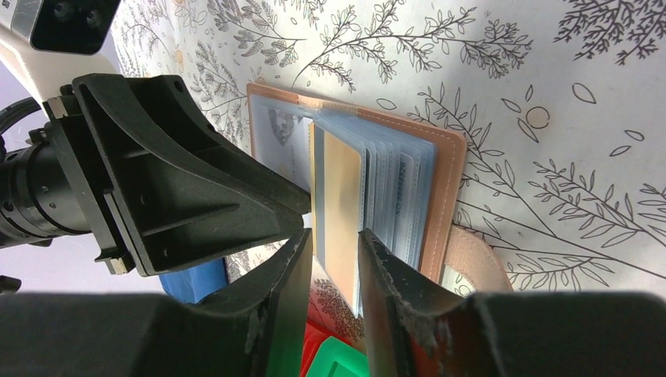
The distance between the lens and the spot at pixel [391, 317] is 6.2 centimetres.
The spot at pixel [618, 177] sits 10.1 centimetres from the camera.
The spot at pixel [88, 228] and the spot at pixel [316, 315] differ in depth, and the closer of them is the spot at pixel [88, 228].
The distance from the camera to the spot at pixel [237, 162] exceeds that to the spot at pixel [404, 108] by 4.9 centimetres.
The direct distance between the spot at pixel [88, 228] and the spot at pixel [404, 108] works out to 18.3 centimetres.
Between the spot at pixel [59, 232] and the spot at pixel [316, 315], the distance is 17.9 centimetres.
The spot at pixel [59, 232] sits 19.3 centimetres from the camera.
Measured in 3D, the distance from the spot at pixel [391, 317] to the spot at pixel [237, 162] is 15.8 centimetres.
